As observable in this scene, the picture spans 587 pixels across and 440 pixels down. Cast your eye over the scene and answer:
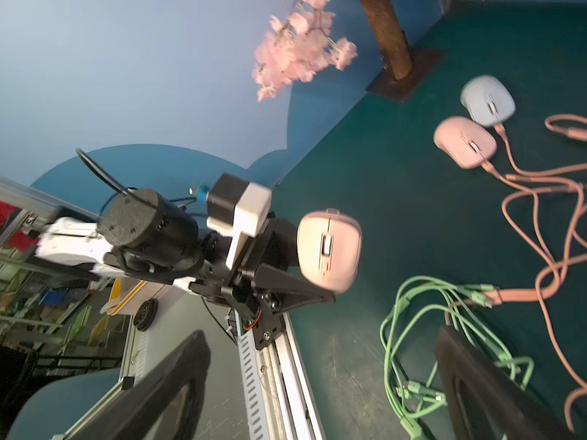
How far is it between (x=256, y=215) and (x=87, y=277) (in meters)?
0.408

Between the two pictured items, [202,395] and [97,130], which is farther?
[97,130]

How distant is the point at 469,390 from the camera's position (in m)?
0.079

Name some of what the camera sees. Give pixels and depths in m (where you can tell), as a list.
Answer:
- pink mouse (329, 250): 0.205 m
- green cables (436, 307)

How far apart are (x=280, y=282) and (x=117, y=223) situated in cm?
16.2

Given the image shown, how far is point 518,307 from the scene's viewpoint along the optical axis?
270 millimetres

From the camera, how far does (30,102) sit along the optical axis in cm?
51.1

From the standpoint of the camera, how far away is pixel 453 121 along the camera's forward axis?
390mm

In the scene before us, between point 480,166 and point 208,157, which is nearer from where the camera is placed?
point 480,166

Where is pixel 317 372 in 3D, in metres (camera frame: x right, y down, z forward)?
(0.040, 0.224, 0.400)

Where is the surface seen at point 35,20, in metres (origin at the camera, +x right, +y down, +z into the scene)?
(-0.432, -0.313, 0.442)

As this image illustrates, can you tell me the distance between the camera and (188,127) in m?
0.608

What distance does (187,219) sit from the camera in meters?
0.260

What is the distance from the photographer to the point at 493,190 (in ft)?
1.099

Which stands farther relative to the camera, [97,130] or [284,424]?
[97,130]

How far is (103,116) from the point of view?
55.4 cm

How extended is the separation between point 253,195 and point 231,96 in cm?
47.4

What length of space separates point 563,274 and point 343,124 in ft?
1.678
